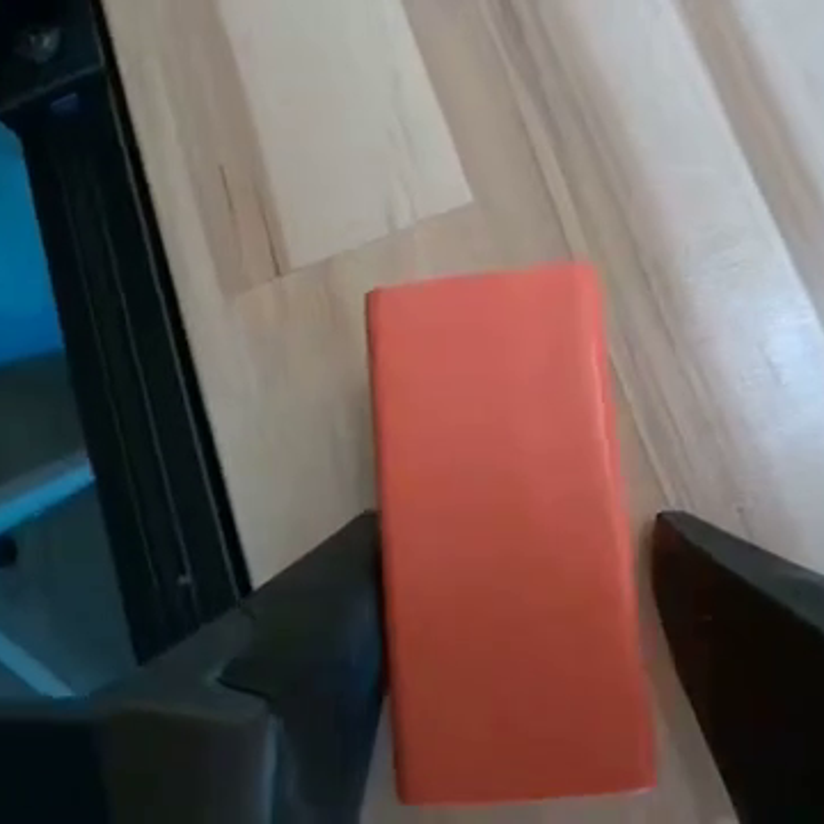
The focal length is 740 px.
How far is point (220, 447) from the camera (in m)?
0.121
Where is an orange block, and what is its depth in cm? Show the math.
Position in the image: (518, 685)
Endpoints: (383, 544), (625, 525)
Apparent span = √((625 - 383)² + (544 - 525)²) = 243 px
Physical span ≈ 2.9 cm
Distance = focal length · physical span / apparent span = 740 · 2.9 / 243 = 8.8 cm
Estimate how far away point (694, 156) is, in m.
0.118
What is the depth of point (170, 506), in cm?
11.9
